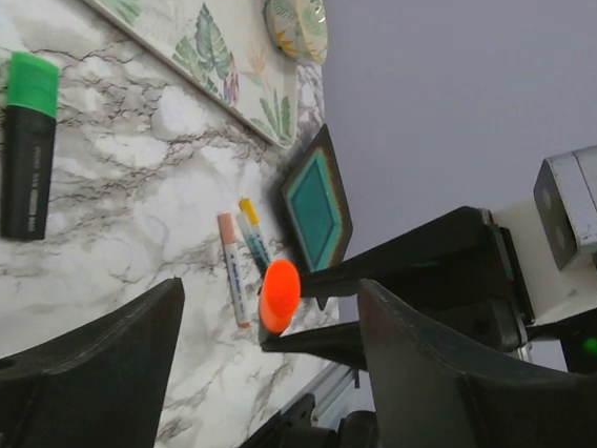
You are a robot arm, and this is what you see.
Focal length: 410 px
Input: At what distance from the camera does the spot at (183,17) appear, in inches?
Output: 14.7 inches
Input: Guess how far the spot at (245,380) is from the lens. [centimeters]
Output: 43.4 centimeters
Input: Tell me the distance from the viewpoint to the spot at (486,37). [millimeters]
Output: 662 millimeters
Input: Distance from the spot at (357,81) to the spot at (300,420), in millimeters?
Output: 565 millimeters
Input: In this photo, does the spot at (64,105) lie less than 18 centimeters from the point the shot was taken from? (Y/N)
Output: N
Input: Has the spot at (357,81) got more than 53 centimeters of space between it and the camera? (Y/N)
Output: Y
